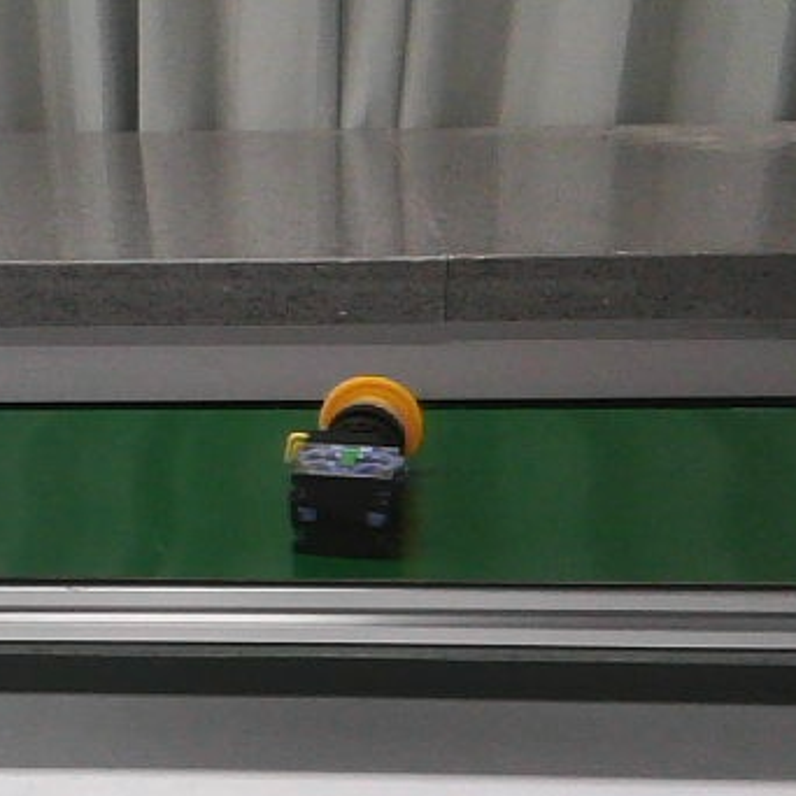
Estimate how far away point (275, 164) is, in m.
1.244
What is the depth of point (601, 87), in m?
1.208
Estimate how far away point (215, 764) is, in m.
0.382
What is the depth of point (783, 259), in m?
0.635
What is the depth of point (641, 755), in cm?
38.2
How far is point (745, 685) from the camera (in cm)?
41.8
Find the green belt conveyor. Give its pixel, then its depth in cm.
(159, 527), 39.1 cm
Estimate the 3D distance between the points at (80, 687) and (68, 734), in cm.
2.7
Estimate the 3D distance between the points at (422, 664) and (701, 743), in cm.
10.1
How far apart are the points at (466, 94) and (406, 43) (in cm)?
9.2
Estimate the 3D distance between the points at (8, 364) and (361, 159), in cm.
67.4
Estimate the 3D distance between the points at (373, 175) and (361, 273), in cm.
64.1
